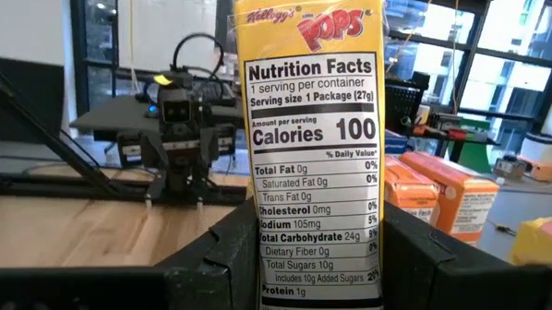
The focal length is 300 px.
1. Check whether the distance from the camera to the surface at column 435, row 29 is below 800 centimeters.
Yes.
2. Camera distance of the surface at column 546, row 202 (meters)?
I'd estimate 3.027 meters.
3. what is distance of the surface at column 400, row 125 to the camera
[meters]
Maybe 2.405 meters.
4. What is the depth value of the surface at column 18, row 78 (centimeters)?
Approximately 316.0 centimeters.
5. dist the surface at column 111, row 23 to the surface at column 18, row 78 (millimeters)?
Around 1091 millimeters, point to point.
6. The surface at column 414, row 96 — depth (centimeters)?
Maybe 232.7 centimeters.
